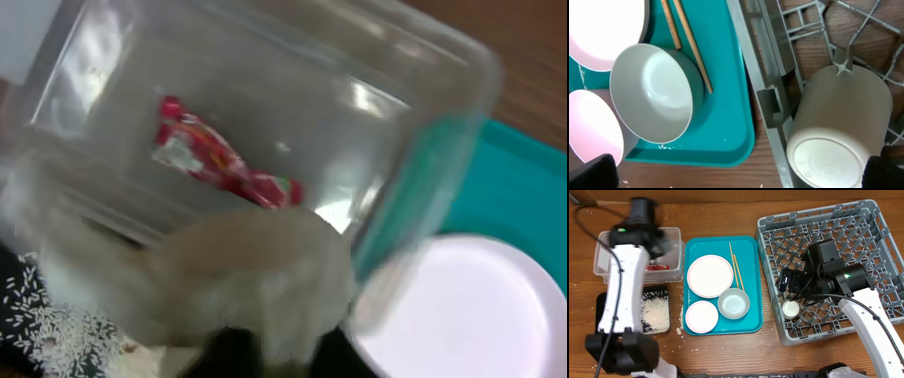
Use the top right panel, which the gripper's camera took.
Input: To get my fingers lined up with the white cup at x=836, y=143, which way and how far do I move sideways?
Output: 59 mm to the right.
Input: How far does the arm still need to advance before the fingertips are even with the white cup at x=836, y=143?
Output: 55 mm.
